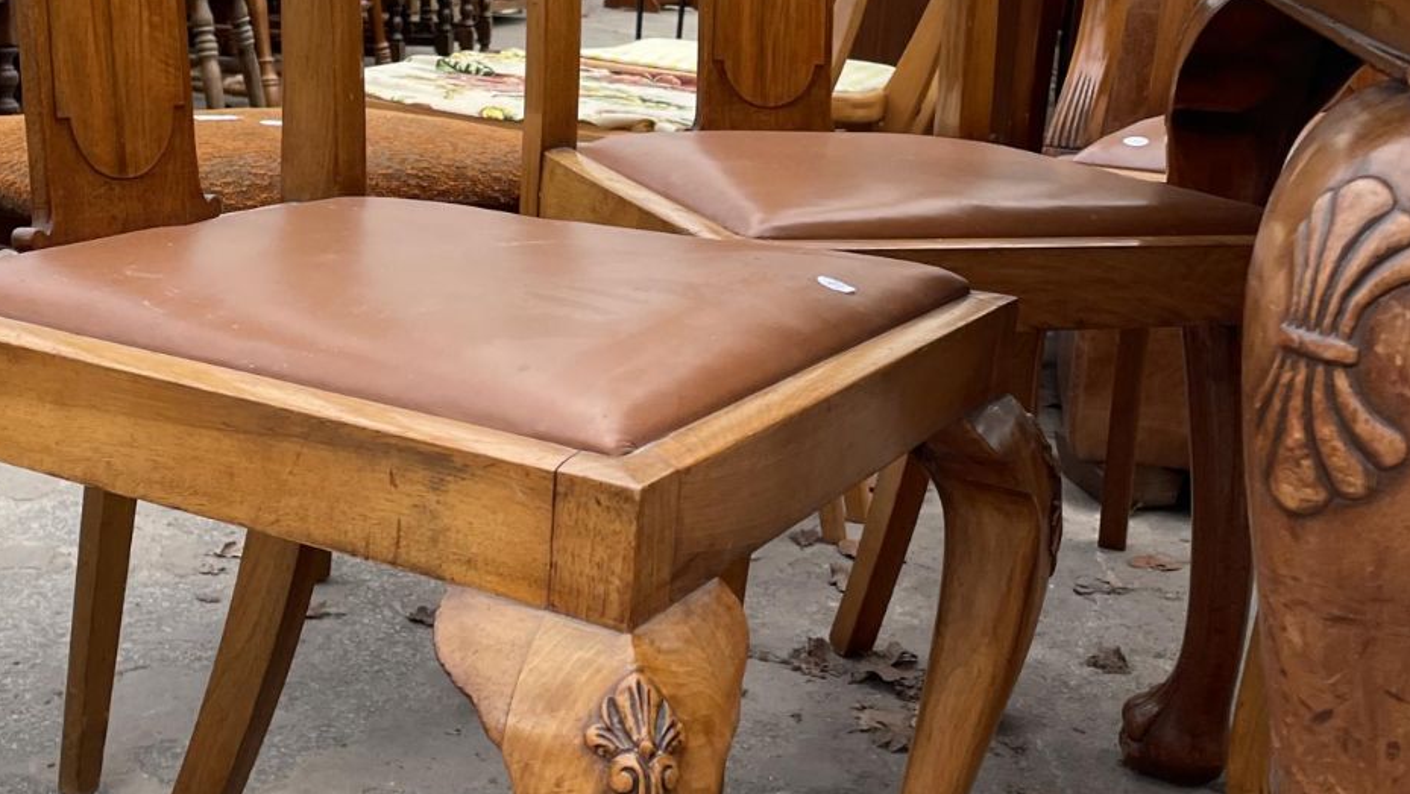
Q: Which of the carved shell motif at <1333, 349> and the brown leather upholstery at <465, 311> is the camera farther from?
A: The brown leather upholstery.
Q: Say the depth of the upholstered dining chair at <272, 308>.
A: 1007 millimetres.
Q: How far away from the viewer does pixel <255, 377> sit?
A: 964 millimetres.
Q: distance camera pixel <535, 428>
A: 903 millimetres.
